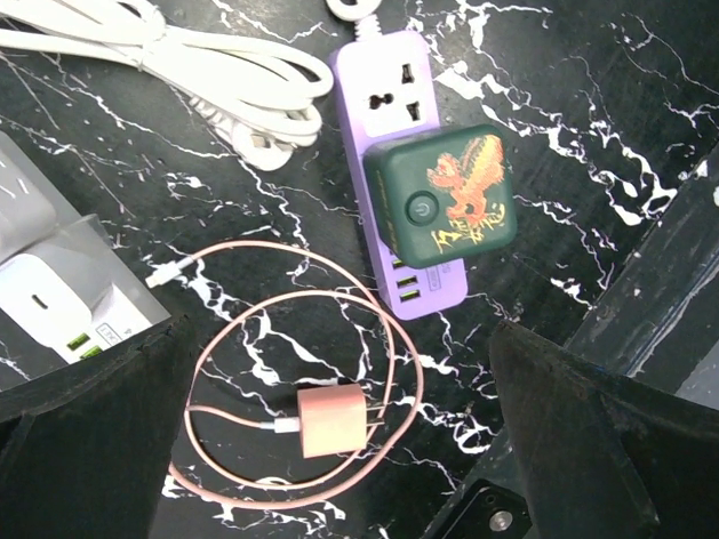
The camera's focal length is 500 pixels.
### hand right of the purple adapter at pixel (x=381, y=64)?
no

### To reach the purple adapter at pixel (x=381, y=64), which vertical direction in the picture must the dark green adapter at pixel (x=441, y=193) travel?
up

### Should the robot shift its gripper right or left to close the space between the gripper and the dark green adapter at pixel (x=441, y=193)?
right

